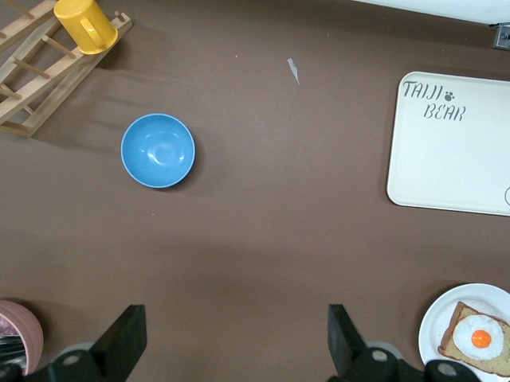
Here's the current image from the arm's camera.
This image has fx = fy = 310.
1. Find the blue bowl and give the pixel. If something is missing from the image, reply none.
(158, 150)
2. Can you see a yellow mug? (Y/N)
Y
3. Where in the image do you see a wooden rack, and how far from the camera (in inches)? If something is missing from the image, reply none.
(32, 88), 20.7 inches
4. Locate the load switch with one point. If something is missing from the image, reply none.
none
